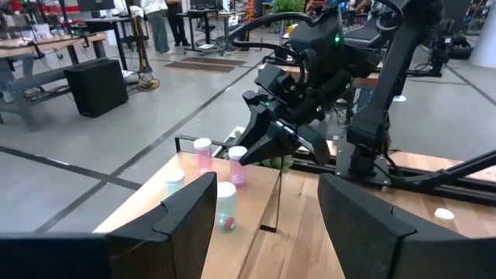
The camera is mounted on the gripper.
fingertips → the pink bottle at pixel (236, 150):
26.2 cm
